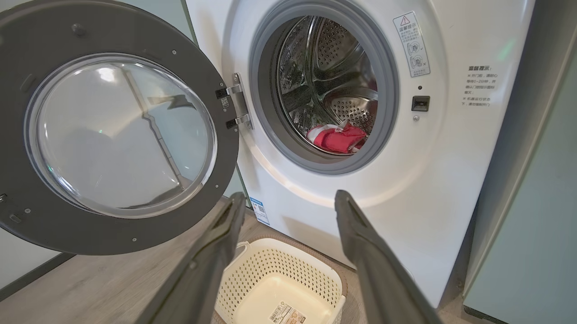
nearest to cam (the spot at column 330, row 185|the washer located at column 451, row 179)	washer located at column 451, row 179
the spot at column 382, row 146 range from camera (centimetres)	39
less depth (the spot at column 63, row 177 vs the spot at column 243, row 137)	spot at column 63, row 177
camera-to-spot at column 165, row 26 distance (centimetres)	39
the spot at column 183, row 83-the spot at column 432, row 203 closer to camera	spot at column 432, row 203
Distance (the spot at column 330, row 185, the washer located at column 451, row 179) (centimetres)	24
